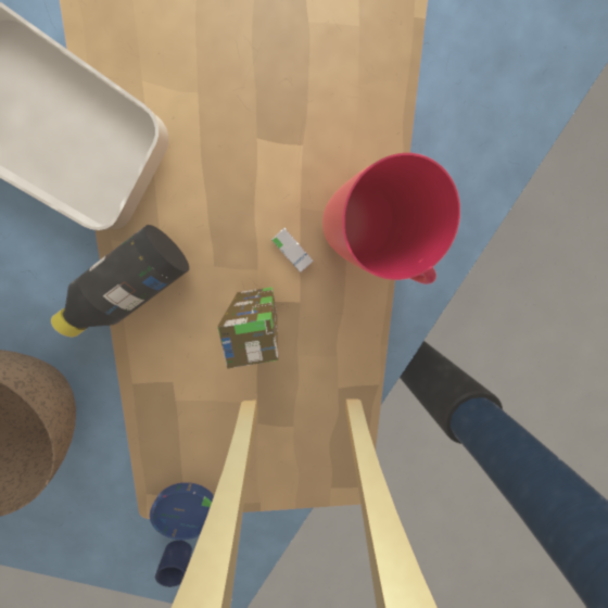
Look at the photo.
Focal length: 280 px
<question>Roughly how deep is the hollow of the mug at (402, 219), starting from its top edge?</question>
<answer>About 121 mm.</answer>
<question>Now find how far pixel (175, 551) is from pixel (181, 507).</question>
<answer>About 72 mm.</answer>
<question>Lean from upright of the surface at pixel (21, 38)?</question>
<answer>About 90 deg.</answer>
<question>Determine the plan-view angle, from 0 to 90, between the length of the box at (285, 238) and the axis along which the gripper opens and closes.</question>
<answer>About 49 deg.</answer>
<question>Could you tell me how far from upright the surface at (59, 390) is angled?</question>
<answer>About 22 deg.</answer>
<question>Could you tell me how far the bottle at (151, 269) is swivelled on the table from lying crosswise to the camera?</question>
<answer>About 35 deg.</answer>
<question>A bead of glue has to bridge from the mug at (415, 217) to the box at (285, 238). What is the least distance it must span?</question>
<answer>About 27 mm.</answer>
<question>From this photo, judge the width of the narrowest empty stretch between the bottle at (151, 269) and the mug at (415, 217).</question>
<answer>About 153 mm.</answer>
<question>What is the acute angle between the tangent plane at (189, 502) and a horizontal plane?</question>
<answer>About 0 deg.</answer>
